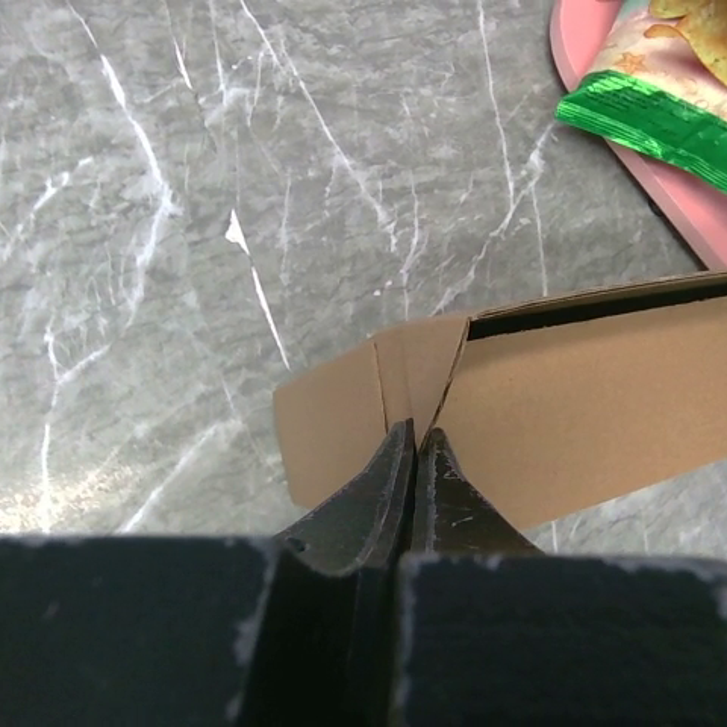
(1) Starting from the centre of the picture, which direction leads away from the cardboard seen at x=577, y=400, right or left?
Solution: left
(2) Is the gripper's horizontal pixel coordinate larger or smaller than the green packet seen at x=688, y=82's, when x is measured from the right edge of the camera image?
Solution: larger
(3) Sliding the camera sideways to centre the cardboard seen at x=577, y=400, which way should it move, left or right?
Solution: right
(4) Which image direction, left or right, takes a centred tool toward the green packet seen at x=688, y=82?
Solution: right
